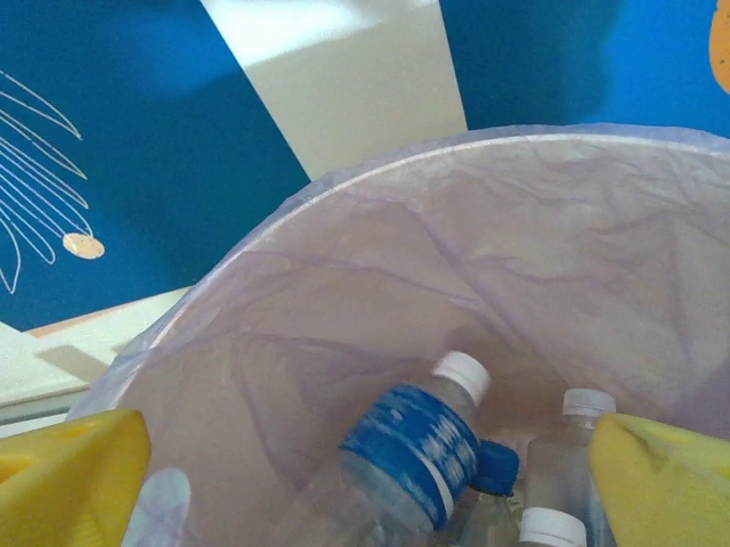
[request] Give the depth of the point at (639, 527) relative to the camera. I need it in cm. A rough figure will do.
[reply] 8 cm
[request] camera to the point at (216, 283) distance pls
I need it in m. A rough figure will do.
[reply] 0.18 m
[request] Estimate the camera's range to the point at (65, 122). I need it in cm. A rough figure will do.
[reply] 30 cm
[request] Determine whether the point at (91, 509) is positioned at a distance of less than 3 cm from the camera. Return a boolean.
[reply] false
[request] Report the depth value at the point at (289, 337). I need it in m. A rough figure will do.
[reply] 0.21 m
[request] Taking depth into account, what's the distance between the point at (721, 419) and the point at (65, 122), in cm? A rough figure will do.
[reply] 41 cm
